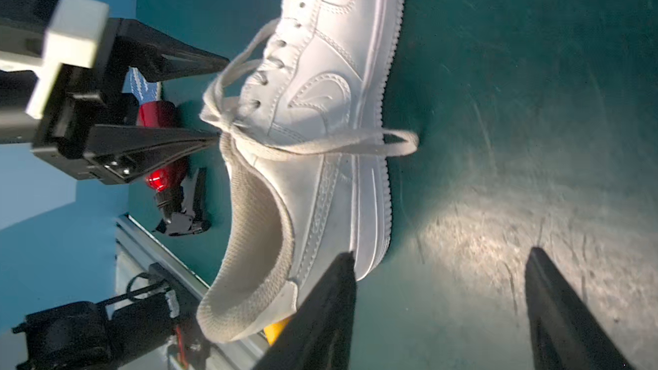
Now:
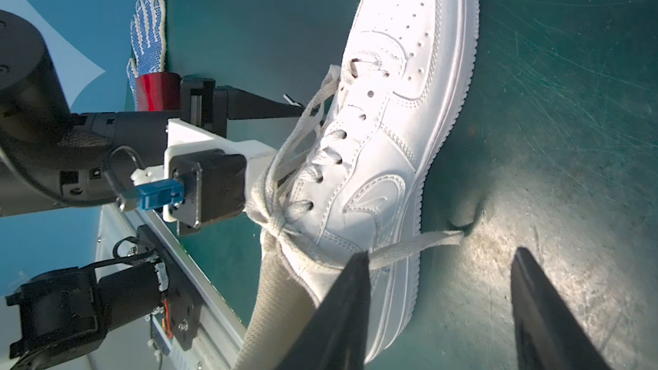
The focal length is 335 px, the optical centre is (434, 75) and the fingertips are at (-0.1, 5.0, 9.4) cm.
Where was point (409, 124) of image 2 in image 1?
[342, 29]
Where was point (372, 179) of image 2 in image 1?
[313, 77]
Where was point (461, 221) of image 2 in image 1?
[416, 129]
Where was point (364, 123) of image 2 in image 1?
[300, 30]
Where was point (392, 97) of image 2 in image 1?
[322, 5]
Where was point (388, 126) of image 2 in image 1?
[322, 31]
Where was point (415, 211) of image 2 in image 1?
[375, 129]
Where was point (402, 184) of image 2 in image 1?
[346, 86]
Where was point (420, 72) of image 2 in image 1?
out of view
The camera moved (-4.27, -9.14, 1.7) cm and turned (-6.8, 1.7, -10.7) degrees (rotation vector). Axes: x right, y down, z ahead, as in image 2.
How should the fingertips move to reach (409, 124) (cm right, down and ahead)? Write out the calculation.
Match in image 1: (342, 29)
Lens distortion: small
With the camera's turn undone = (342, 29) rotated by (6.8, -1.7, 10.7) degrees = (343, -31)
Shift in y = -31 - 124 = -155 px
Pixels from centre = -31 - 75 = -106 px
Depth = (focal length * move down - pixels from centre * move ahead) / shift = (335 * (-9.14) - (-106) * 1.7) / (-155) = (-3061.9 - (-180.2)) / (-155) = -2881.7 / (-155) = 18.6 cm
Right of the camera: about -1.4 cm
Down from the camera: about 2.5 cm
From the fingertips = (right, down, depth) - fingertips = (-1.4, 2.5, 18.6) - (-0.1, 5.0, 9.4) = (-1.3, -2.5, 9.2) cm
Between the fingers? no
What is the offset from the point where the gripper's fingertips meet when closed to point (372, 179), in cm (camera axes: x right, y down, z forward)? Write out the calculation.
Match in image 1: (313, 77)
Lens distortion: small
With the camera's turn undone = (313, 77) rotated by (6.8, -1.7, 10.7) degrees = (306, 13)
Shift in y = 13 - 179 = -166 px
Pixels from centre = 13 - 75 = -62 px
Depth = (focal length * move down - pixels from centre * move ahead) / shift = (335 * (-9.14) - (-62) * 1.7) / (-166) = (-3061.9 - (-105.4)) / (-166) = -2956.5 / (-166) = 17.8 cm
Right of the camera: about -3.3 cm
Down from the camera: about 5.1 cm
From the fingertips = (right, down, depth) - fingertips = (-3.3, 5.1, 17.8) - (-0.1, 5.0, 9.4) = (-3.2, 0.1, 8.4) cm
Between the fingers? no
